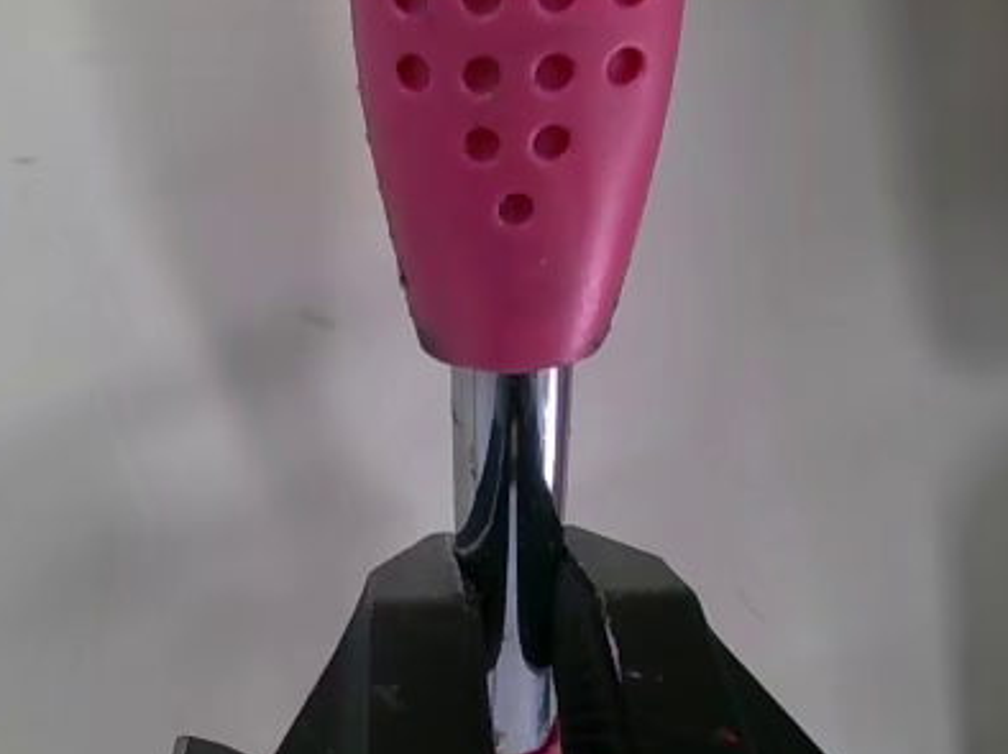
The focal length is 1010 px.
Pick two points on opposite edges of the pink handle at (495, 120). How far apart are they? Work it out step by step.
True span ≈ 2.2 cm
Edge pixels: (367, 120), (663, 120)
Apparent span = 663 − 367 = 296 px
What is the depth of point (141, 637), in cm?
12.6
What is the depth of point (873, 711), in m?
0.153
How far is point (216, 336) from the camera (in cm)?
11.0
